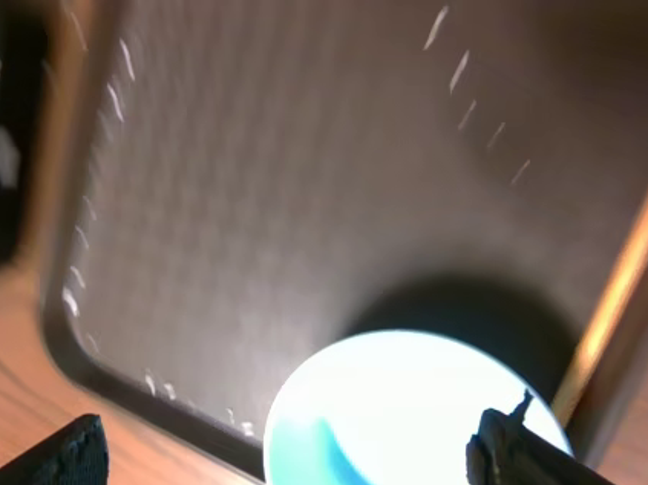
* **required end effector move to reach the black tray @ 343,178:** Right 2.9 centimeters / up 1.3 centimeters / forward 16.5 centimeters.
